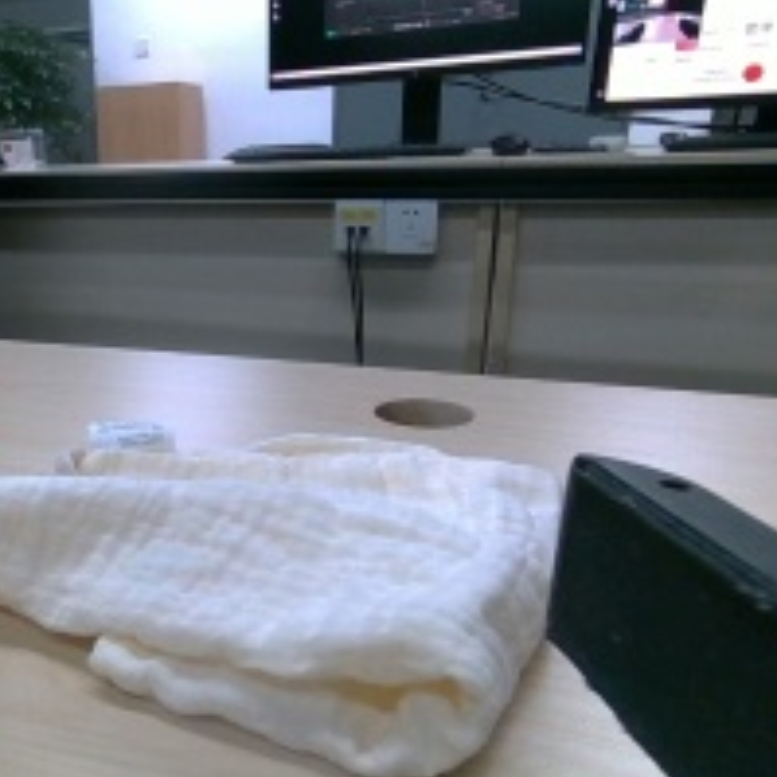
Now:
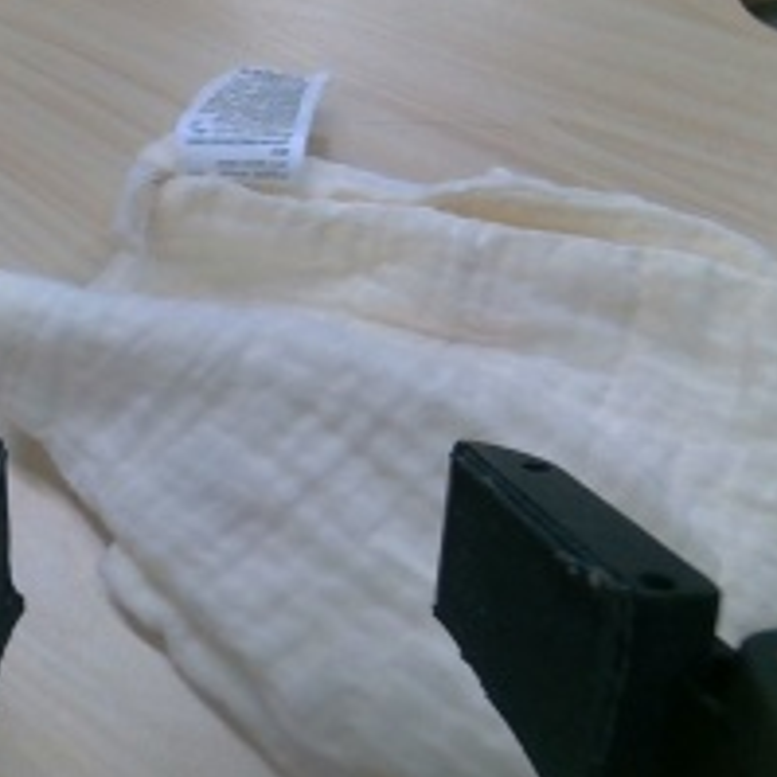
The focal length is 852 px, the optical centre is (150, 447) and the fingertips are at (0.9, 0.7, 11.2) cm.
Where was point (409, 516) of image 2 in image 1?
[301, 553]
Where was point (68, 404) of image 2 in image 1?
[49, 557]
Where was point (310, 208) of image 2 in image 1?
[181, 460]
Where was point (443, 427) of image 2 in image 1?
[304, 504]
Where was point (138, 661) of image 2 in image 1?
[137, 723]
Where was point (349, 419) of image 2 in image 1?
[247, 512]
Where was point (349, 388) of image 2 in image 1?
[242, 496]
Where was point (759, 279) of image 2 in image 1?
[439, 459]
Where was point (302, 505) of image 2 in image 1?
[232, 563]
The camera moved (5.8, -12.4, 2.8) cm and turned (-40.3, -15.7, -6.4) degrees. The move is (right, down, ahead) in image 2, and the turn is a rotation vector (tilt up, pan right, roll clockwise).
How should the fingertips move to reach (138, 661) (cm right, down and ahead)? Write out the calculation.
Same point in image 1: (137, 723)
Lens distortion: small
Corrected for the turn = (137, 723) rotated by (40.3, 15.7, 6.4) degrees = (392, 104)
Disparity in y = 104 - 661 = -557 px
Pixels from centre = 104 - 447 = -343 px
Depth = (focal length · move down - pixels from centre · move ahead) / disparity = (852 · (-12.4) - (-343) · 2.8) / (-557) = (-10564.8 - (-960.4)) / (-557) = -9604.4 / (-557) = 17.2 cm
Right of the camera = (x - centre x) · depth / focal length = (138 - 150) · 17.2 / 852 = -0.2 cm
Down from the camera = (y - centre y) · depth / focal length = (661 - 447) · 17.2 / 852 = 4.3 cm
Offset = (right, down, depth) - fingertips = (-0.2, 4.3, 17.2) - (0.9, 0.7, 11.2) = (-1.1, 3.6, 6.0) cm
Would the fingertips close on that exact spot? no
